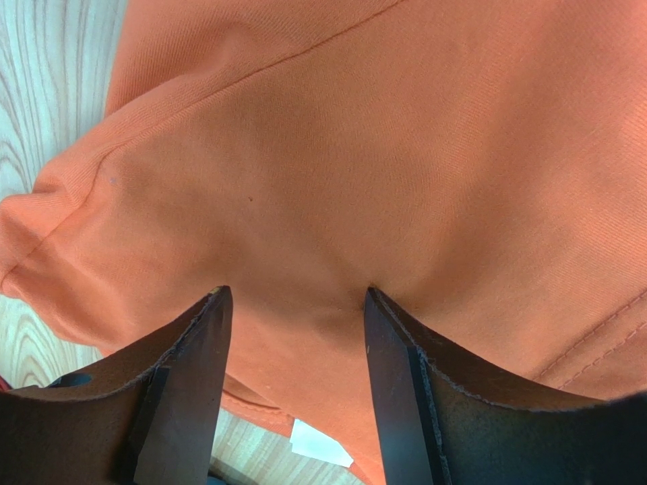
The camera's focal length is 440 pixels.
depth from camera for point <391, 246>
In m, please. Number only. 0.131
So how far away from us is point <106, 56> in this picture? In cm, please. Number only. 13.4
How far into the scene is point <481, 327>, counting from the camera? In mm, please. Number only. 134
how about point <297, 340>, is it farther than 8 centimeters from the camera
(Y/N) Y
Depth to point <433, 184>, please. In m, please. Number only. 0.118
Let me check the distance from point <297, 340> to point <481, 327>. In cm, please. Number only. 6.3
